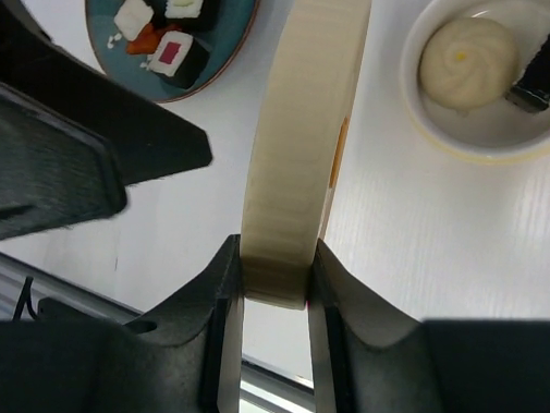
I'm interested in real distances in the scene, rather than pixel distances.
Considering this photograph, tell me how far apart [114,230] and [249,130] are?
209mm

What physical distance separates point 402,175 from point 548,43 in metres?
0.130

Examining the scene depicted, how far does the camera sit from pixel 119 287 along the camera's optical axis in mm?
489

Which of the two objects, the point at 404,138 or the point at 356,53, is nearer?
the point at 356,53

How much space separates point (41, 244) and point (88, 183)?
1.829 feet

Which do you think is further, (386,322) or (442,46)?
(442,46)

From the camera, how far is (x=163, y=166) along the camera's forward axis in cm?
16.2

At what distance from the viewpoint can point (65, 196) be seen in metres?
0.070

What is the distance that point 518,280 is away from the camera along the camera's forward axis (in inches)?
11.52

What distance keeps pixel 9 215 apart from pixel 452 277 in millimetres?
304

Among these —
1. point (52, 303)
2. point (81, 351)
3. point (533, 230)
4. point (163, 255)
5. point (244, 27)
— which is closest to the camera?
point (81, 351)

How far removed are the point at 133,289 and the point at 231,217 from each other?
160 mm

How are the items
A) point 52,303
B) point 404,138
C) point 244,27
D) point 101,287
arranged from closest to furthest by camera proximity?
point 404,138
point 244,27
point 101,287
point 52,303

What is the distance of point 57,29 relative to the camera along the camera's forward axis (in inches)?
19.80

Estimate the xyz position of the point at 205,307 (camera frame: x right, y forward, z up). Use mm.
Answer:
(-14, 86, -20)

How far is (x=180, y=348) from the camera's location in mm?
52

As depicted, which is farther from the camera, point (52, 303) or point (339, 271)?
point (52, 303)

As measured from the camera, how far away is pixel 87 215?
0.071 metres

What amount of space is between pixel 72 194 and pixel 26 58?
4.63 inches

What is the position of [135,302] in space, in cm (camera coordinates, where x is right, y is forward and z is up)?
(-15.4, 47.8, -10.6)

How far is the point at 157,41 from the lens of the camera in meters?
0.388

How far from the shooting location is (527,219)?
28.6cm

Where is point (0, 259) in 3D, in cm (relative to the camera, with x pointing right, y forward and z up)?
(-38.5, 60.2, -7.5)
